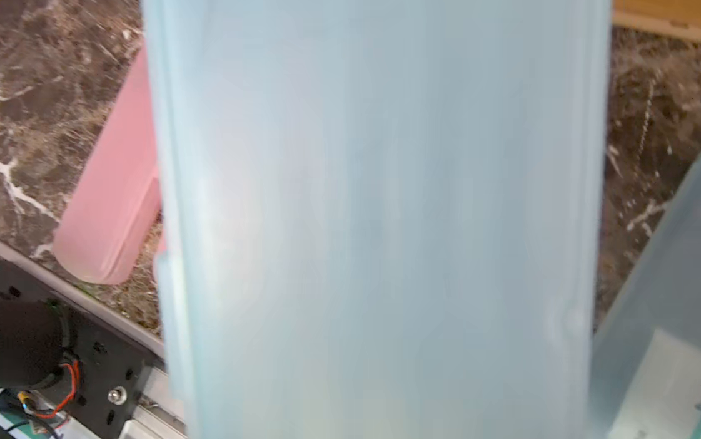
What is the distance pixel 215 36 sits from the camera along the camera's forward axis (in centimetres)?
6.3

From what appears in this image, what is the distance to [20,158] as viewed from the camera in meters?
0.439

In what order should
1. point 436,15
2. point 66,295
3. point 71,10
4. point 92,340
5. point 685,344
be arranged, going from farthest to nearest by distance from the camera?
point 71,10
point 66,295
point 92,340
point 685,344
point 436,15

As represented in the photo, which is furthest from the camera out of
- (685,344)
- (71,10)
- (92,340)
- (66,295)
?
(71,10)

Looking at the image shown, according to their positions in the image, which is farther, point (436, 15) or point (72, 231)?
point (72, 231)

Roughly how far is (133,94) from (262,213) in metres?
0.371

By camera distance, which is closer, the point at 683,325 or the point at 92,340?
the point at 683,325

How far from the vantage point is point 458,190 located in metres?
0.061

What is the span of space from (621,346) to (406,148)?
23.5cm

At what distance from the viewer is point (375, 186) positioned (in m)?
0.062

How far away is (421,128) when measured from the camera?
0.061m

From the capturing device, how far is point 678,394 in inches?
8.32

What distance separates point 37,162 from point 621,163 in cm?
50.4

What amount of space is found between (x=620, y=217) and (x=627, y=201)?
0.40 inches

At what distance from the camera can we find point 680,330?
0.219m

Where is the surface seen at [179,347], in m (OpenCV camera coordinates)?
(-0.027, 0.019, 0.068)

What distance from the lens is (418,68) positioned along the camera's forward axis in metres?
0.061

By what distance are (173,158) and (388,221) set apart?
3.3 centimetres

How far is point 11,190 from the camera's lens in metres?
0.434

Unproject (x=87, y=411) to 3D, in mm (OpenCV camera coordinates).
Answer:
(-208, 143, 338)

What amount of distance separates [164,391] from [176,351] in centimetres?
30.7

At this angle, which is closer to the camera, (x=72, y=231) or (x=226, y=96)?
(x=226, y=96)

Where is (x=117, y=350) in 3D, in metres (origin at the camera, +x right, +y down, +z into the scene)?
(-0.184, 0.098, 0.341)
